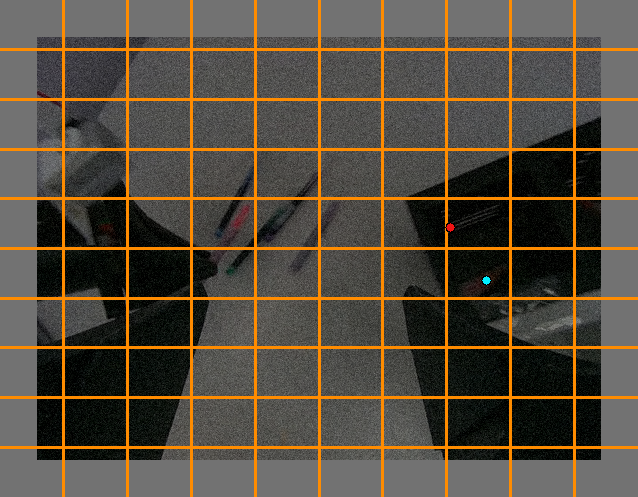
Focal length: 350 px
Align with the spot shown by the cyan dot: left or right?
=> Right.
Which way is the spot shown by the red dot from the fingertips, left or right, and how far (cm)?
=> 12.8 cm to the right.
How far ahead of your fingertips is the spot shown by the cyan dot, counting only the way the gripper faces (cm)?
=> 6.4 cm.
